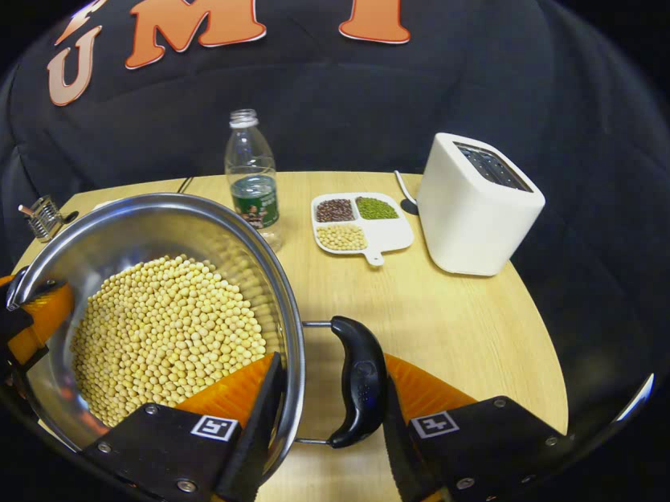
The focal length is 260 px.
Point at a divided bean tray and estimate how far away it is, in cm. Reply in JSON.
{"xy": [359, 224], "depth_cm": 39.0}
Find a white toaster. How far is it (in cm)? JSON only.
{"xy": [475, 205], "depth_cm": 25.0}
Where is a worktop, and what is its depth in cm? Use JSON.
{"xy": [447, 325], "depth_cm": 26.5}
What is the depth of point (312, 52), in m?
0.402
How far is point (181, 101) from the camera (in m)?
0.431
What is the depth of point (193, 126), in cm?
48.7
